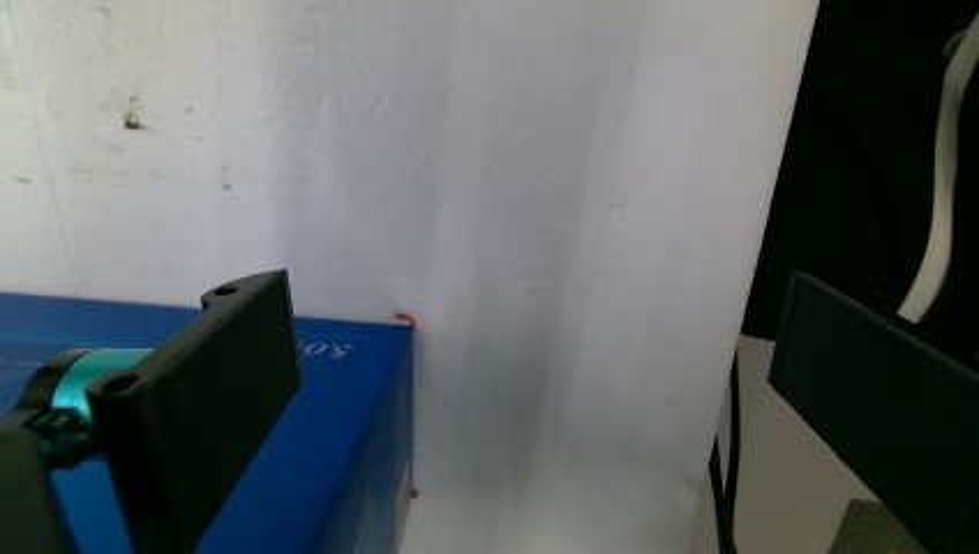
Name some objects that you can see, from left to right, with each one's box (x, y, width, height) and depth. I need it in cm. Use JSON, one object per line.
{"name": "blue box", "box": [0, 293, 413, 261], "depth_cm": 13.5}
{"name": "white cable", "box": [898, 16, 81, 307], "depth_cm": 28.3}

